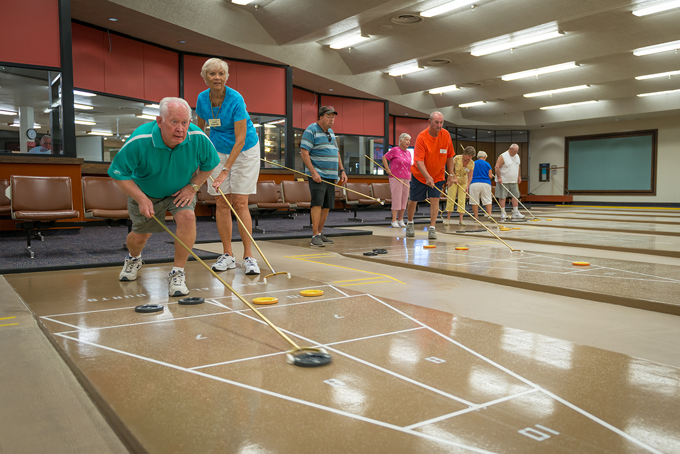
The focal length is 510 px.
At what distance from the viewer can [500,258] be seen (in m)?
4.66

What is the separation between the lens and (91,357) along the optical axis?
1.92 m

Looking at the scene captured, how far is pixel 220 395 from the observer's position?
1564mm

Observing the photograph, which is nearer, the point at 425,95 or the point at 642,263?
the point at 642,263

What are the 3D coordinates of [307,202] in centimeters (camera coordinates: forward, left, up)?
(924, 59, 46)

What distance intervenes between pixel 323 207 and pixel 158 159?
2823mm

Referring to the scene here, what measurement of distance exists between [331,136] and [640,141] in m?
19.3

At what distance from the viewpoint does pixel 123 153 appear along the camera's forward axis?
2.93 m

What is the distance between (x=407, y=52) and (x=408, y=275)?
975 centimetres

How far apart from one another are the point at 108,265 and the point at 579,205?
21435 millimetres

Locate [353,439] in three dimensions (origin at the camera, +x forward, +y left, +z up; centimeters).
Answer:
(129, -3, -54)

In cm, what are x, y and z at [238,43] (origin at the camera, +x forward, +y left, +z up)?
(1045, 209, 380)

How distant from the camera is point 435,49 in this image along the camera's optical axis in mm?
11844

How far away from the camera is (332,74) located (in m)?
13.4

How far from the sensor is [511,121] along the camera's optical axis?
21.4 metres

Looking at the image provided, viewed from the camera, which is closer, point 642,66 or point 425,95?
point 642,66

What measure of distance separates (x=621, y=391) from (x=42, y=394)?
1844 millimetres

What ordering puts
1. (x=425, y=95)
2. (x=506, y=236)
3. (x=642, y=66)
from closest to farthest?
(x=506, y=236), (x=642, y=66), (x=425, y=95)

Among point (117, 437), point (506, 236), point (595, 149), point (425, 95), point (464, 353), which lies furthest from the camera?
point (595, 149)

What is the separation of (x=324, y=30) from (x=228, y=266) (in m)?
7.78

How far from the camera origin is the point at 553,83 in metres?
15.7

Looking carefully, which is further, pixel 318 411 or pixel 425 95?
pixel 425 95

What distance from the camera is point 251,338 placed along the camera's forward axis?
7.17 feet
